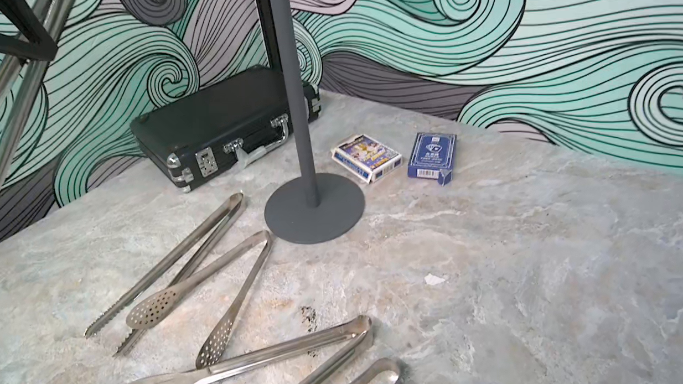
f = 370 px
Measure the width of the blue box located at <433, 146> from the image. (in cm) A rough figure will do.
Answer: 6 centimetres.
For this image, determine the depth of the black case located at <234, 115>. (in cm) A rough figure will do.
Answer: 65 centimetres.
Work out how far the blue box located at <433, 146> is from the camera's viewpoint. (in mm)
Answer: 571 millimetres.
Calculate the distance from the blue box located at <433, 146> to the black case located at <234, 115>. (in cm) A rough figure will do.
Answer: 33 centimetres.
